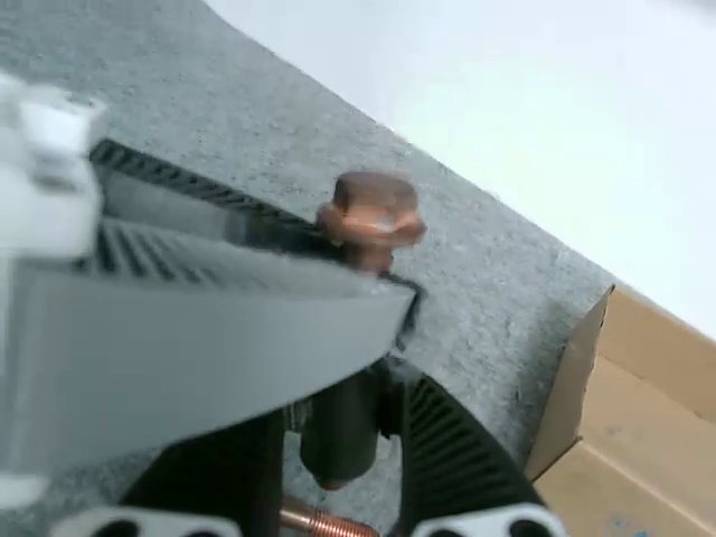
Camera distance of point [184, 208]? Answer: 0.088 m
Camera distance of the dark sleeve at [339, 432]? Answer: 0.115 m
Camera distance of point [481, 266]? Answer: 0.383 m
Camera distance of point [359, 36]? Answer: 0.513 m
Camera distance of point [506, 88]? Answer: 0.446 m
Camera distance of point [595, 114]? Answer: 0.412 m
